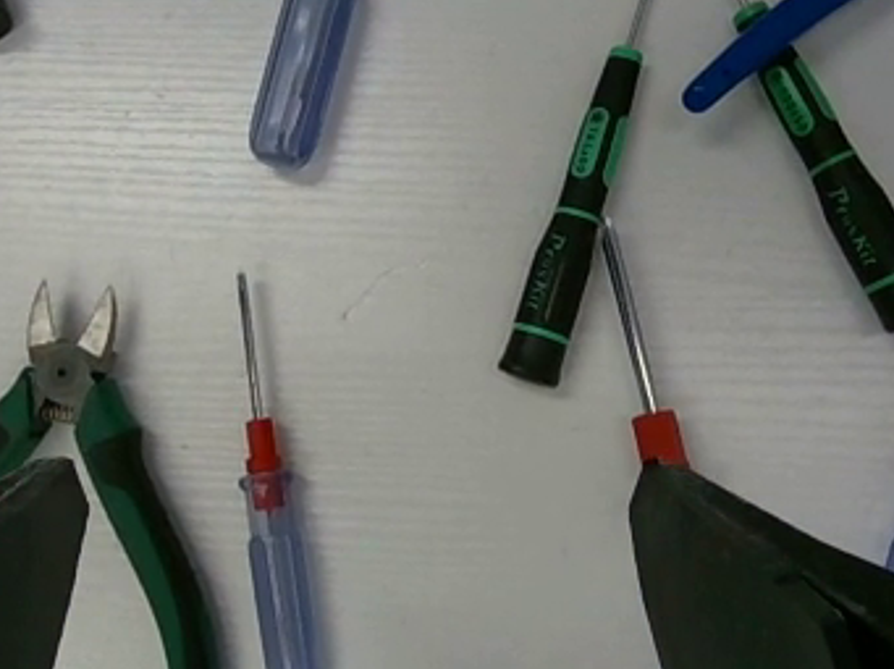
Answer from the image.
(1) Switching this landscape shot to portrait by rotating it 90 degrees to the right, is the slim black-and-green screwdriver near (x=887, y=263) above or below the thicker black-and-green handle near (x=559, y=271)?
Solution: below
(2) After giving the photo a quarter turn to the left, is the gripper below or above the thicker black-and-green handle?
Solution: below
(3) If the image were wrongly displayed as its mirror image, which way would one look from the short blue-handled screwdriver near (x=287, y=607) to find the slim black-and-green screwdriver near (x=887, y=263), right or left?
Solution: left
